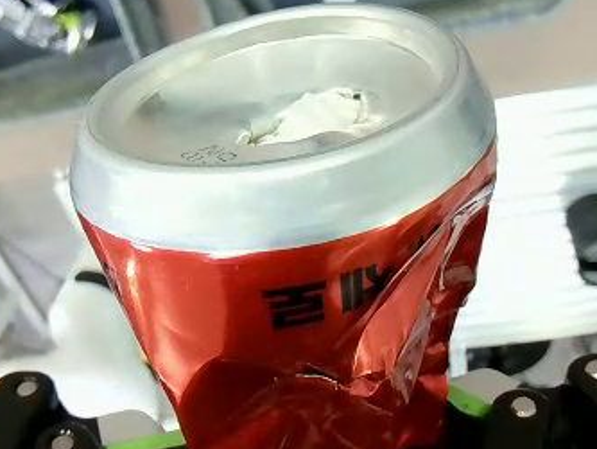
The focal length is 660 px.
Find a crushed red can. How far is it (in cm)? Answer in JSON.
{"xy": [285, 173], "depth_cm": 7.6}
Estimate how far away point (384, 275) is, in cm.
8.3
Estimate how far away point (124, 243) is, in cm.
8.3
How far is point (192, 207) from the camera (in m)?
0.08
